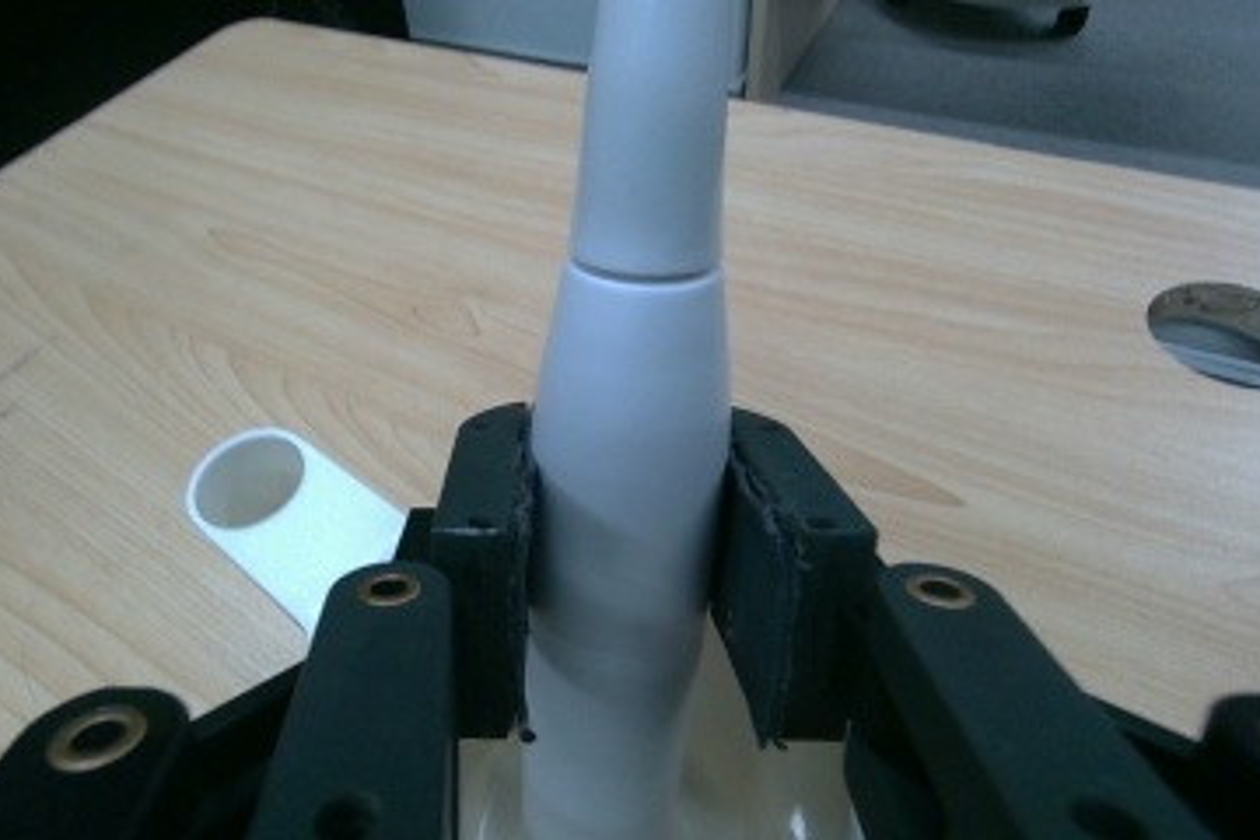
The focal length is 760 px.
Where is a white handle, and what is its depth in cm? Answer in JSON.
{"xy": [628, 421], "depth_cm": 8.3}
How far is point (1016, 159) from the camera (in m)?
0.307
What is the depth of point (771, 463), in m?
0.088
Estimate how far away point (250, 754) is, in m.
0.066
